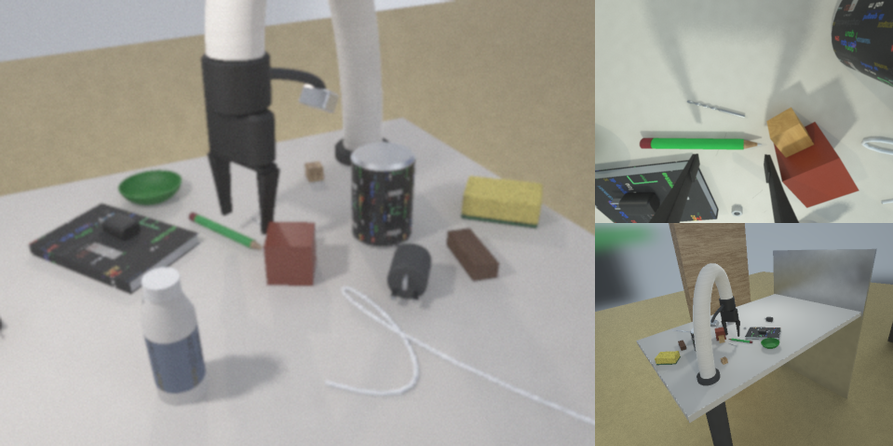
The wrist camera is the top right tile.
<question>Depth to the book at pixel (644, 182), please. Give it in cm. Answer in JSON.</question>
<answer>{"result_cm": 20.1}</answer>
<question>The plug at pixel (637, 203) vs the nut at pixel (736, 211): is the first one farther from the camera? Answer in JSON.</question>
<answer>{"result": false}</answer>
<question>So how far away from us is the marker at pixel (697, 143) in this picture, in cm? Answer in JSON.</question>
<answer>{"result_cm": 17.2}</answer>
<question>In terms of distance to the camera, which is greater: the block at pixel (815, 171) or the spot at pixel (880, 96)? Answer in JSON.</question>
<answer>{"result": "spot at pixel (880, 96)"}</answer>
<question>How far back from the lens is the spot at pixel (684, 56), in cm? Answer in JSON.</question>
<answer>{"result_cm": 13.6}</answer>
